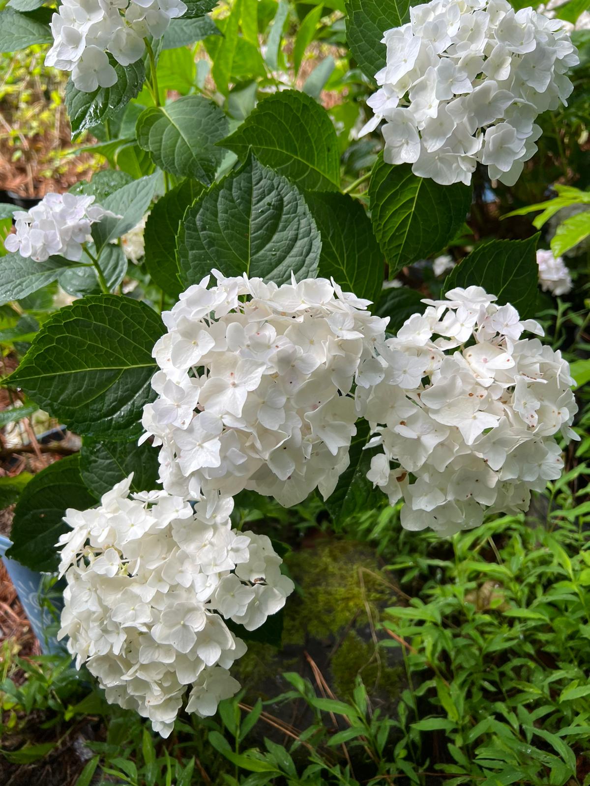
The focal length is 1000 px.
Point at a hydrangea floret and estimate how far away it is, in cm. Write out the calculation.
Location: (164, 598)
Edge pixels: (132, 475), (169, 733)
Size in the image = √((169 − 132)² + (733 − 475)²) = 261 px
Actual size ≈ 16.4 cm
Depth = focal length × actual size / size in the image = 1000 × 16.4 / 261 = 62.8 cm
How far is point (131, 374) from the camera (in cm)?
65.9
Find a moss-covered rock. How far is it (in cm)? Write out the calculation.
Location: (330, 627)
Edge pixels: (289, 721), (365, 546)
Size in the image = √((365 − 289)² + (721 − 546)²) = 191 px
Actual size ≈ 17.4 cm
Depth = focal length × actual size / size in the image = 1000 × 17.4 / 191 = 91.1 cm
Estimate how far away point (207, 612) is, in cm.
62.3
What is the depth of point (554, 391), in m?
0.591
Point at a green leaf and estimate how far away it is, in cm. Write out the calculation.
Location: (93, 364)
Edge pixels: (49, 412), (148, 306)
Size in the image = √((148 − 49)² + (412 − 306)²) = 145 px
Actual size ≈ 9.4 cm
Depth = focal length × actual size / size in the image = 1000 × 9.4 / 145 = 64.8 cm
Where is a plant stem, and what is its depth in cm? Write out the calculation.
Location: (153, 72)
Edge pixels: (146, 39), (158, 105)
Size in the image = √((158 − 146)² + (105 − 39)²) = 67 px
Actual size ≈ 4.9 cm
Depth = focal length × actual size / size in the image = 1000 × 4.9 / 67 = 73.1 cm
